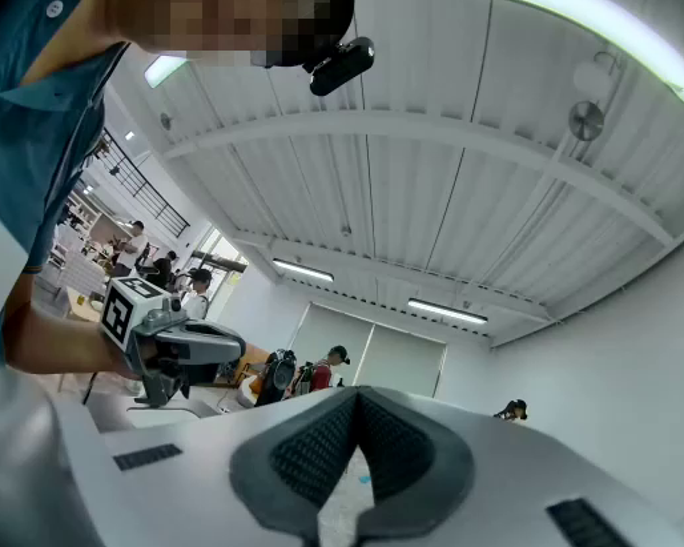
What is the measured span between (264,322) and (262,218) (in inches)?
114.94

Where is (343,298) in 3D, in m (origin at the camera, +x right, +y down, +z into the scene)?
(0.044, 0.606, 4.818)

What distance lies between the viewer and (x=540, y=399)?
1.646 m

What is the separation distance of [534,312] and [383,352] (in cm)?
305.6

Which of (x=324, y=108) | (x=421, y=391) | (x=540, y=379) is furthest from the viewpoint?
(x=421, y=391)

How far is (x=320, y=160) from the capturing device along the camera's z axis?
1.747m

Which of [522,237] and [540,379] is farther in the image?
[540,379]

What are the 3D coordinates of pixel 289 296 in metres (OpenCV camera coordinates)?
(-1.369, 0.573, 5.171)

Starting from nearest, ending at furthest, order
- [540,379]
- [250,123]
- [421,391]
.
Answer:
[250,123] → [540,379] → [421,391]

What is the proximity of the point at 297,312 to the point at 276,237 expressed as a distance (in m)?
2.176

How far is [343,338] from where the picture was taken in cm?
454.3

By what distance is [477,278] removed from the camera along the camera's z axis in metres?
2.211

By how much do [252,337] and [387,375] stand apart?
3.447 m

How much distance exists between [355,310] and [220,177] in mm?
3684

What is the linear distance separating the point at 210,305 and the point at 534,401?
8072mm

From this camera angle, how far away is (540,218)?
1.197 metres

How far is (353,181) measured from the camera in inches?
71.83

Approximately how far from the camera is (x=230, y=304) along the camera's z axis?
17.616ft

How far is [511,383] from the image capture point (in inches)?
96.72

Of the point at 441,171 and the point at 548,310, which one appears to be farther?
the point at 548,310

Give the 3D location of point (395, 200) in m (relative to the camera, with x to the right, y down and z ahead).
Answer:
(0.492, -0.693, 1.805)

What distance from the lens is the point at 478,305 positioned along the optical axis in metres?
2.746

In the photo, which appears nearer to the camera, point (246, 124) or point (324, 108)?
point (324, 108)
